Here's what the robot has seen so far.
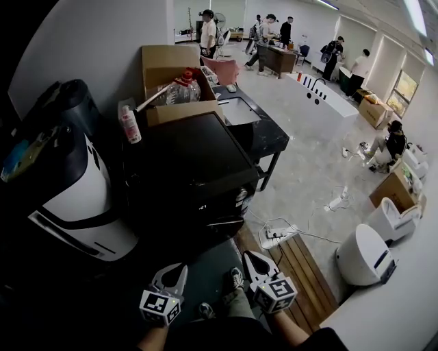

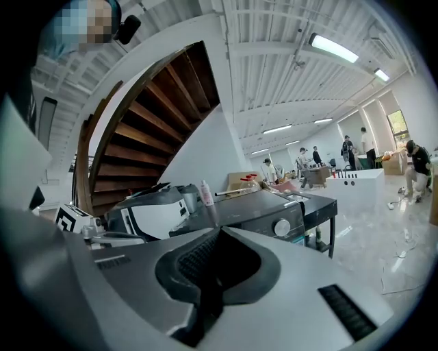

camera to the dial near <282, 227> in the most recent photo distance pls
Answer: 0.32 meters
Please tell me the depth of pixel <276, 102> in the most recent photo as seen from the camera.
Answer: 2.25 meters
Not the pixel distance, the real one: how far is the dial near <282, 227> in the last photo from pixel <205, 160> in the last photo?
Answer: 1.72 meters
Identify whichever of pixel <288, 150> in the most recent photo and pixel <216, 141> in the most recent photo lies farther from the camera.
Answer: pixel <288, 150> in the most recent photo
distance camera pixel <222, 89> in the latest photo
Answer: 1.36 meters
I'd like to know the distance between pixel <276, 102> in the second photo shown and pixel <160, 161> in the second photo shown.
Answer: 3.16 meters
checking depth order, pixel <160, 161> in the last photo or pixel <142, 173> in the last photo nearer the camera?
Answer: pixel <142, 173> in the last photo
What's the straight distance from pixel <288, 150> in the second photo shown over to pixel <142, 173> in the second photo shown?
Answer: 6.61 meters
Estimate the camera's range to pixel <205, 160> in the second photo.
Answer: 1.89 meters
